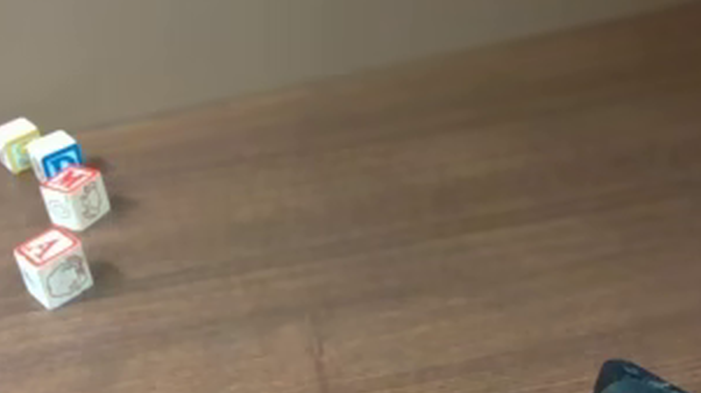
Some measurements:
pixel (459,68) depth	24.9 in
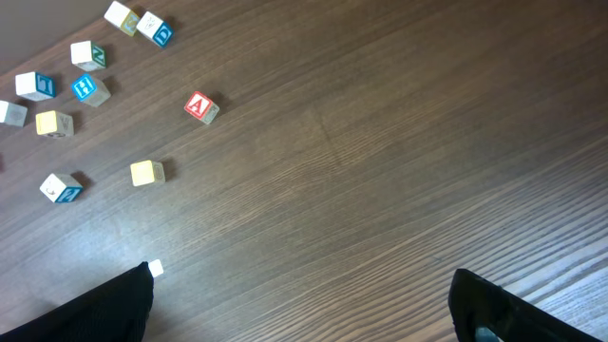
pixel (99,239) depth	17.3 in
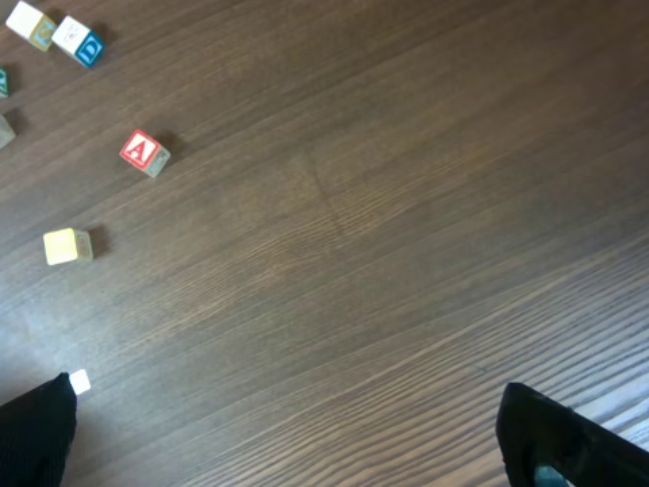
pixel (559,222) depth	16.8 in
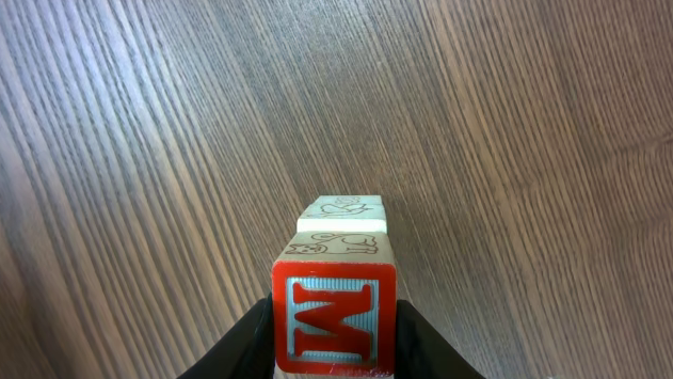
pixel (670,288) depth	6.6 in
